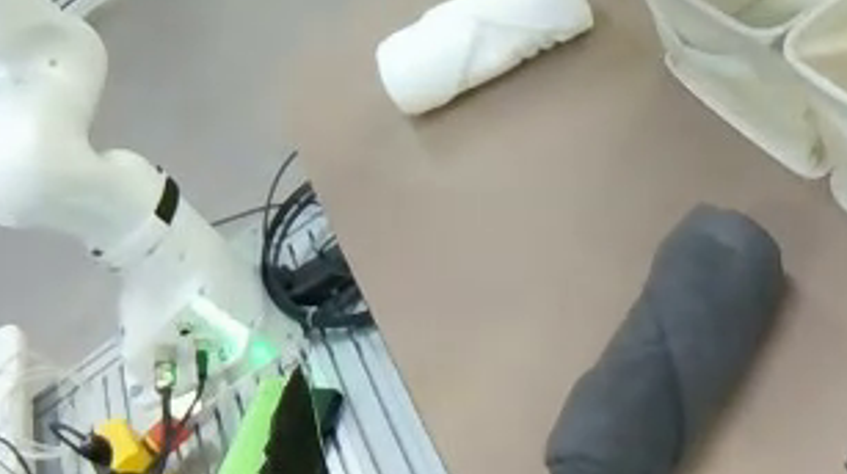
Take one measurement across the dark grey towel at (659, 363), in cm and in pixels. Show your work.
Physical span ≈ 7.9 cm
Endpoints: (612, 334), (723, 402)
Span in the image = √((723 - 612)² + (402 - 334)²) = 130 px
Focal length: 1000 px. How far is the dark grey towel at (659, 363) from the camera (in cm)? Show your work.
Depth = focal length · physical span / span in the image = 1000 · 7.9 / 130 = 60.8 cm
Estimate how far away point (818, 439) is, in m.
0.573
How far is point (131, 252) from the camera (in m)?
0.958
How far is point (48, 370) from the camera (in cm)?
114.9
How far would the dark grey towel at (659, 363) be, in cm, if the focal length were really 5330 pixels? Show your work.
Depth = focal length · physical span / span in the image = 5330 · 7.9 / 130 = 323.9 cm
